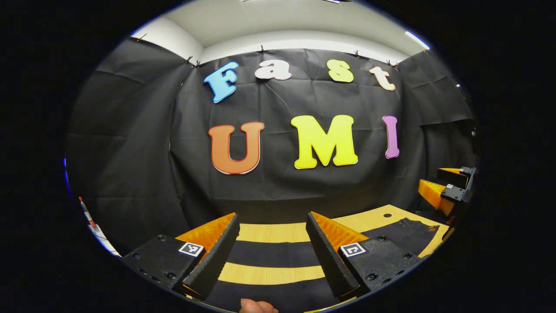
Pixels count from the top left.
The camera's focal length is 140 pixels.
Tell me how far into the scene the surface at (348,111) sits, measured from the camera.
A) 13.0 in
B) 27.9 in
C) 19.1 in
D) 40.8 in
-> B)
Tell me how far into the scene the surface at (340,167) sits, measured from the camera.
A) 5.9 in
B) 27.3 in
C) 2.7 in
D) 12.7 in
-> B)
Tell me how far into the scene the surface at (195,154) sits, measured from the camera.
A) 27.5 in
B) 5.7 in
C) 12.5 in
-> A)
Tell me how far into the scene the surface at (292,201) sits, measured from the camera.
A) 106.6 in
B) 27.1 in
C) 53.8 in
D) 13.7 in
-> B)
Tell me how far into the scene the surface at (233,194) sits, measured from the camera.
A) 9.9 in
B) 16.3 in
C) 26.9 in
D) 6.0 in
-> C)
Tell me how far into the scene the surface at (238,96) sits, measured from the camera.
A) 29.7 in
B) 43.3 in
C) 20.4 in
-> A)
